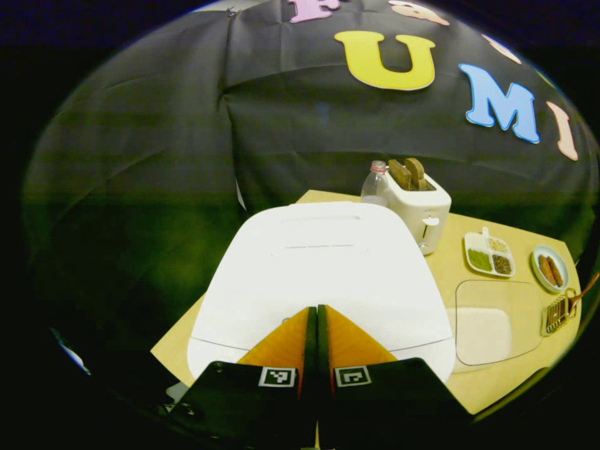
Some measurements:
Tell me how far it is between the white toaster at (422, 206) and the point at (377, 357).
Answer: 35.3 cm
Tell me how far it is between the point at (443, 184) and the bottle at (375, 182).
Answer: 41.3 cm
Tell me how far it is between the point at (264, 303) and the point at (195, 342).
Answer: 9.5 cm
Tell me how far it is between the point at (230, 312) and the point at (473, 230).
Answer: 67.4 cm
